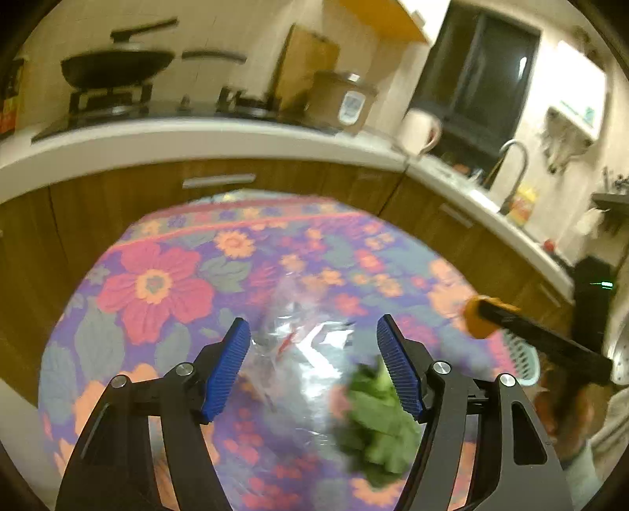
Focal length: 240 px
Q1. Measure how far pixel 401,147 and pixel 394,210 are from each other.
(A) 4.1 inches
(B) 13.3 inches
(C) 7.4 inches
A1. (B) 13.3 inches

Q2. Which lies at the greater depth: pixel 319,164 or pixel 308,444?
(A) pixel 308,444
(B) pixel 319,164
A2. (B) pixel 319,164

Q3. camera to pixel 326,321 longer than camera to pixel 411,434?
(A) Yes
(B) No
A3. (A) Yes

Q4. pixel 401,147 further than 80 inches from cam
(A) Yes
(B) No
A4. (B) No

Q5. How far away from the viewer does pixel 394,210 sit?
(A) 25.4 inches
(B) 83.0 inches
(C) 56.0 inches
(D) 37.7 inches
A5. (D) 37.7 inches

